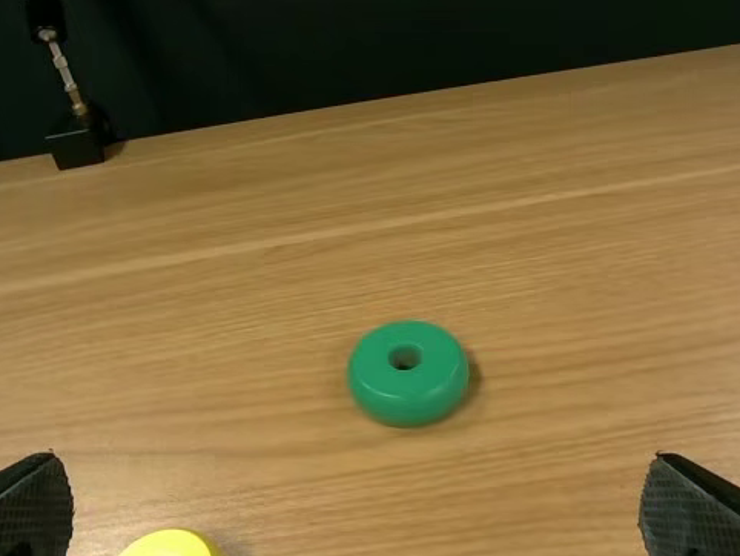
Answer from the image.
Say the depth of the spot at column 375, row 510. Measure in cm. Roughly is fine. 25cm.
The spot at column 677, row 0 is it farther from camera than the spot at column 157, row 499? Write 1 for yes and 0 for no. 1
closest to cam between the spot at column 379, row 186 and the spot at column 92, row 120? The spot at column 379, row 186.
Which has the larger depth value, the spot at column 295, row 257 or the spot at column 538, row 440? The spot at column 295, row 257.
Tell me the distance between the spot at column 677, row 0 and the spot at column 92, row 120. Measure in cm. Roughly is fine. 62cm.
